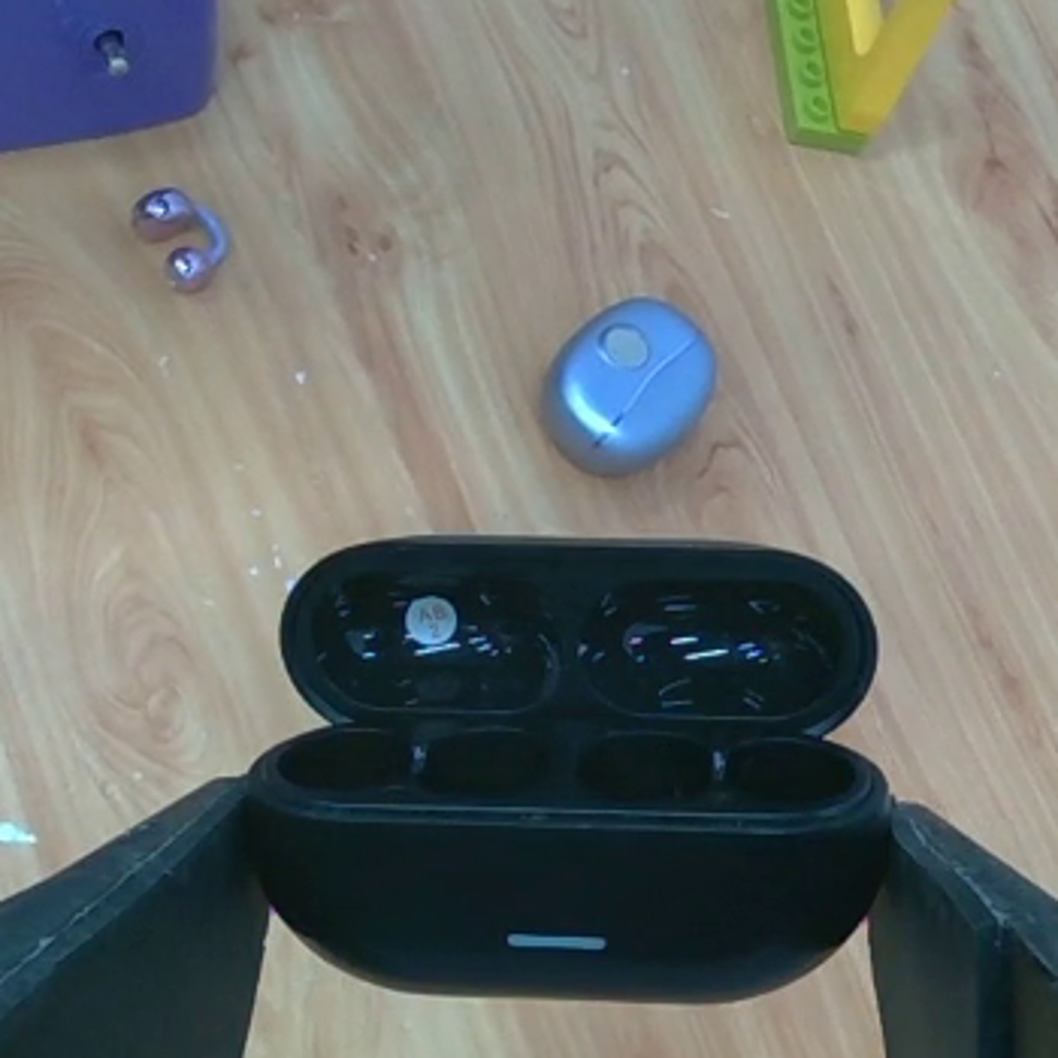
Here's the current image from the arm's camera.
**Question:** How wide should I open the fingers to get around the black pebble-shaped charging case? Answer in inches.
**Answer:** Roughly 2.5 in

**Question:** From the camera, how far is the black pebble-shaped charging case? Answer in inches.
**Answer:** Roughly 4.9 in

